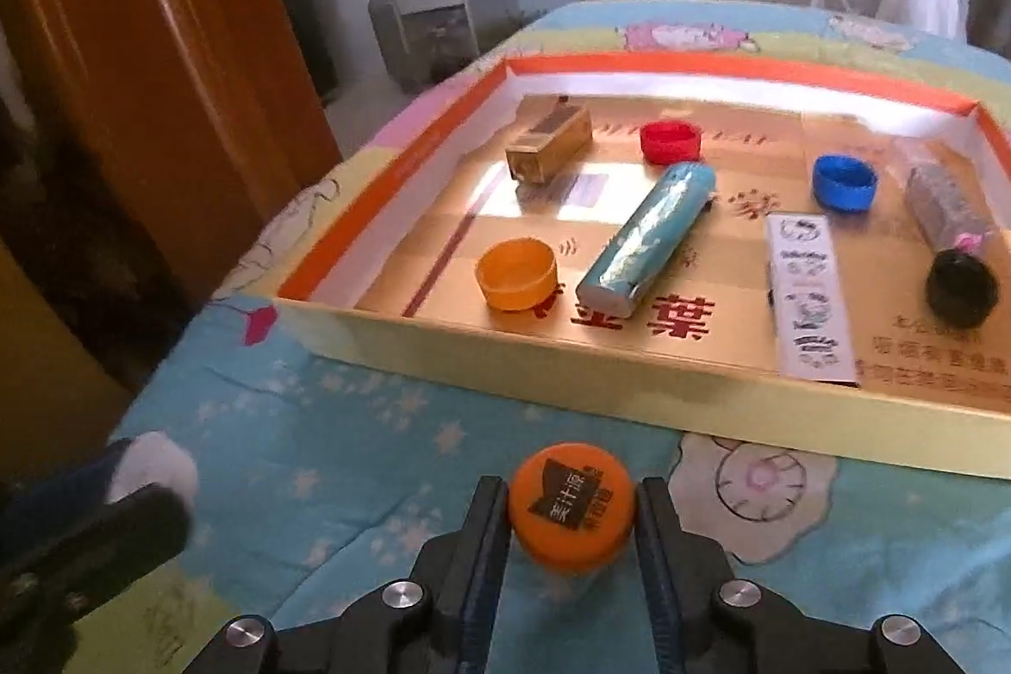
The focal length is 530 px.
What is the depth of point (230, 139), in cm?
23.7
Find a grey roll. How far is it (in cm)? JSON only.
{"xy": [945, 205], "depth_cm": 17.1}
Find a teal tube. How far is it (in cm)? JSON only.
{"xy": [647, 240], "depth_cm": 19.0}
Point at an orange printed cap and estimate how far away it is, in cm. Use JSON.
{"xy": [571, 517], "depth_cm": 11.4}
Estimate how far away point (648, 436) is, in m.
0.156
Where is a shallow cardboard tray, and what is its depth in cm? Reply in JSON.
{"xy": [725, 408], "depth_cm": 13.9}
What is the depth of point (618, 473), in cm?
12.1
